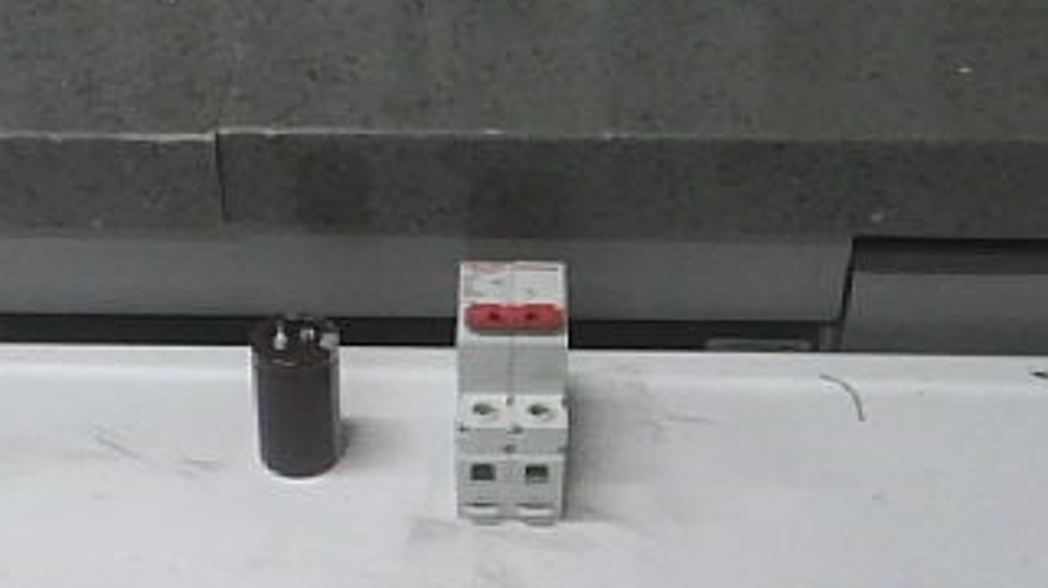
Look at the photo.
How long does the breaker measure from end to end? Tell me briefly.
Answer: close to 0.083 metres
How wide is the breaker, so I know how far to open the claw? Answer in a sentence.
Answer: My estimate is 0.034 metres.
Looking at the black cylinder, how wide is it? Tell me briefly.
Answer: 0.027 metres or so.
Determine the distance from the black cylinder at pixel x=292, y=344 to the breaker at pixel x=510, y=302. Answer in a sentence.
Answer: My estimate is 0.074 metres.
